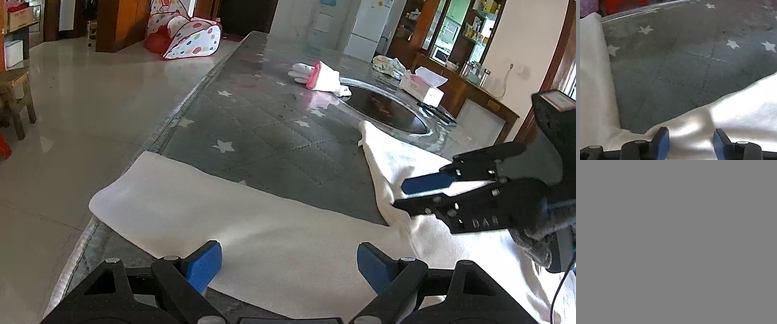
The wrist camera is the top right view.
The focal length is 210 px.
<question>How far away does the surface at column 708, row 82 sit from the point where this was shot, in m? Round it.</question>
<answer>0.23</answer>
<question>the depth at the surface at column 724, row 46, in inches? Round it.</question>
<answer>11</answer>
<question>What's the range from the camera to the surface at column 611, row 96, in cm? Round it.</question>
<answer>20</answer>
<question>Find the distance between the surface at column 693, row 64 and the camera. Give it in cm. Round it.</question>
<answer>25</answer>
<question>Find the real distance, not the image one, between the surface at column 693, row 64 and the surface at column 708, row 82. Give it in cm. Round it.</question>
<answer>3</answer>
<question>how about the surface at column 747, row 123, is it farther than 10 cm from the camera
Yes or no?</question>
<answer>yes</answer>
